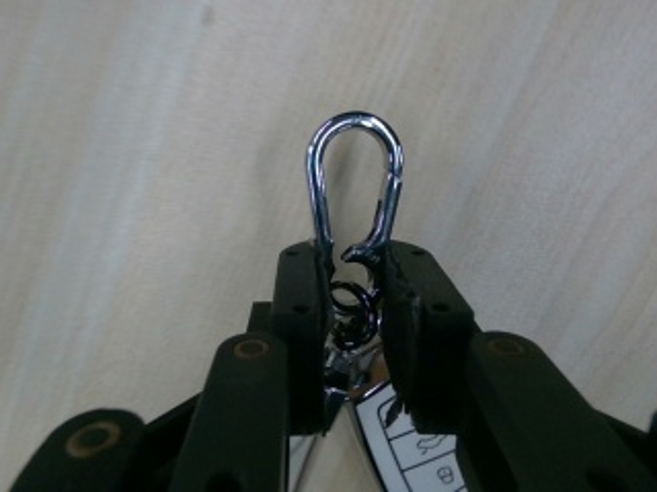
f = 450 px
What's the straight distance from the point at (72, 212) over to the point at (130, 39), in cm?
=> 4.9
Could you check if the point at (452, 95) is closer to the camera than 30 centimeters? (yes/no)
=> Yes.
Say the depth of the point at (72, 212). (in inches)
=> 4.7
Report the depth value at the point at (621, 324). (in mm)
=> 131
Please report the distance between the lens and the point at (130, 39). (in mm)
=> 112
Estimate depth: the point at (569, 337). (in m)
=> 0.132
